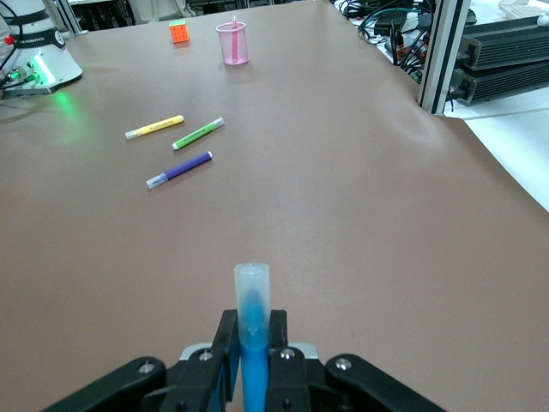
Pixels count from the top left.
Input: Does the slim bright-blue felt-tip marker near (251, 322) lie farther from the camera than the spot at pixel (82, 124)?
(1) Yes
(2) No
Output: (2) No
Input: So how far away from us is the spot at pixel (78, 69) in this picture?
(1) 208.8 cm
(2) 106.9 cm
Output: (2) 106.9 cm
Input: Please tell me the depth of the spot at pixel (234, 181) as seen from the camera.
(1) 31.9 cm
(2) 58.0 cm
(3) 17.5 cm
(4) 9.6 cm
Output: (2) 58.0 cm
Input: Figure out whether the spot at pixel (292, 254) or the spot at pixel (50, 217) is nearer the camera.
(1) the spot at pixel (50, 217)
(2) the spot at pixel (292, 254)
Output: (2) the spot at pixel (292, 254)
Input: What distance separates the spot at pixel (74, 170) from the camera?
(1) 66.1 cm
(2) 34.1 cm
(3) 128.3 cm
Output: (1) 66.1 cm
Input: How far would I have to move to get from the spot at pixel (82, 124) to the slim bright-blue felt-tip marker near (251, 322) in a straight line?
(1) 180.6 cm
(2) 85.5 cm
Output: (2) 85.5 cm
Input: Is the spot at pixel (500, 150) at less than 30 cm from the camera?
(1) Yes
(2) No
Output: (2) No
